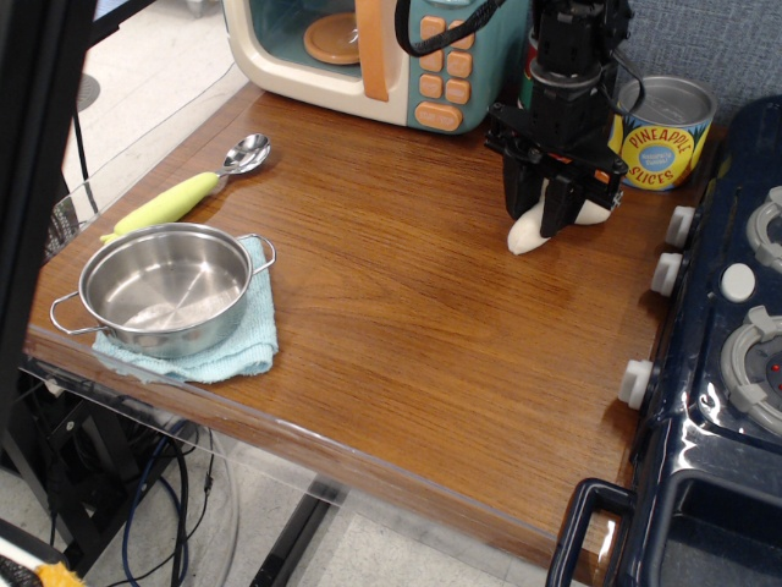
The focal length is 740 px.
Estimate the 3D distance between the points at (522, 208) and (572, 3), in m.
0.141
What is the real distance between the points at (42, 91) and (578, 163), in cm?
35.6
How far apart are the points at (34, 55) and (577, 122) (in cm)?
34.6
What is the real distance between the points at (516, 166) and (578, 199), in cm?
4.4
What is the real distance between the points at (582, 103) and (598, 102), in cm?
1.8
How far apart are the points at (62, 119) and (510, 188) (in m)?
0.364
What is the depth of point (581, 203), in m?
0.478
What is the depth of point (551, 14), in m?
0.396
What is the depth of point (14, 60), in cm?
14.1
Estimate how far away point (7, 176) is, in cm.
15.0
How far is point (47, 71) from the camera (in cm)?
14.8
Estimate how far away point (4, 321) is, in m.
0.163
